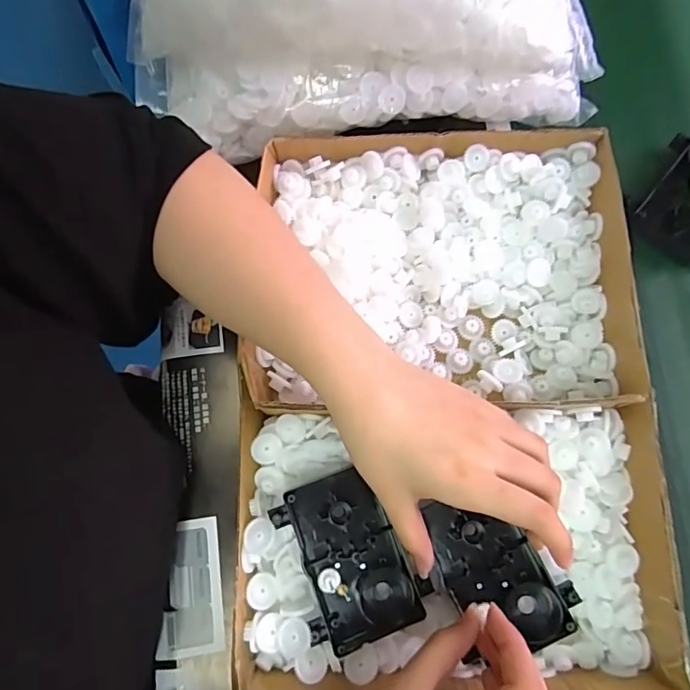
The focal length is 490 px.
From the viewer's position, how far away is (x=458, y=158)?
380 millimetres

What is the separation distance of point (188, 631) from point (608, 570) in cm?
28.3

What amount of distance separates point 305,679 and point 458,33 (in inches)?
16.62

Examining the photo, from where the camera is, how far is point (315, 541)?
315 millimetres

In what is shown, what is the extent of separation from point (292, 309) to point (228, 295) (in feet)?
0.175

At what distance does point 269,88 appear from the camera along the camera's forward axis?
36.7cm

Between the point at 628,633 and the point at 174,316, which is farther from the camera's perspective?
the point at 174,316

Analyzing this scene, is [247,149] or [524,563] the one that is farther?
[247,149]

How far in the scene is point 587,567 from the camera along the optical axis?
1.058 ft

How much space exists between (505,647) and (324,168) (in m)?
0.335

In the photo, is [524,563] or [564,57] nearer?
[524,563]

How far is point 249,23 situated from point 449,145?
16.4 centimetres

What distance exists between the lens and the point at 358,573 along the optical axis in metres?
0.311

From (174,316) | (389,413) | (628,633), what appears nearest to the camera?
(389,413)

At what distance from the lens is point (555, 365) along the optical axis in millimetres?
358

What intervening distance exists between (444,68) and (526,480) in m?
0.292

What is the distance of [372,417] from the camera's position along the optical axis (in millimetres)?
271

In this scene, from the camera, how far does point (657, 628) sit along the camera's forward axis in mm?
303

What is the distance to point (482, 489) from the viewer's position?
0.261m

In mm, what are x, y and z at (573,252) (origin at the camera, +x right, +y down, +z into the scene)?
(170, -69, 367)

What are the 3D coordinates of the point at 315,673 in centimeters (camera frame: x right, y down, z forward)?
(-1.8, 19.9, 29.9)

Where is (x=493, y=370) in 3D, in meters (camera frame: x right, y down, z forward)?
(0.108, 0.018, 0.359)

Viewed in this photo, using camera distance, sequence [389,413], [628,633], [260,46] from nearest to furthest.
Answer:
1. [389,413]
2. [628,633]
3. [260,46]
